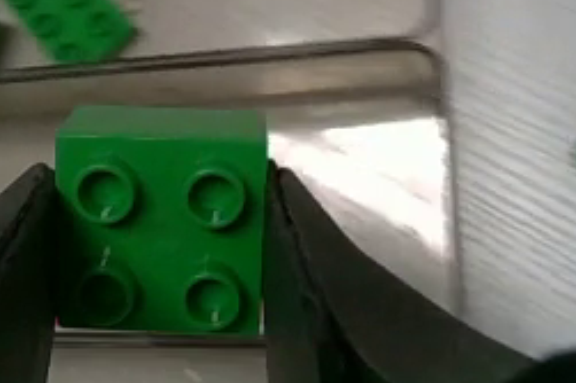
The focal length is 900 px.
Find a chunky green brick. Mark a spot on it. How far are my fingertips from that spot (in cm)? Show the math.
Where the fingertips would meet: at (164, 187), depth ≈ 14.9 cm
Chunky green brick: at (159, 182), depth ≈ 13.1 cm
Ahead = object depth − fingertip depth = 13.1 − 14.9 = -1.8 cm
Right of the fingertips ≈ 0.0 cm
Down from the fingertips ≈ -0.3 cm
Distance = √(ahead² + right² + down²) = √((-1.8)² + 0.0² + (-0.3)²) = 1.8 cm
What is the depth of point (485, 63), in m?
0.30
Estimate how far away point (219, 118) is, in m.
0.15
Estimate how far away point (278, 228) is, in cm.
11.8
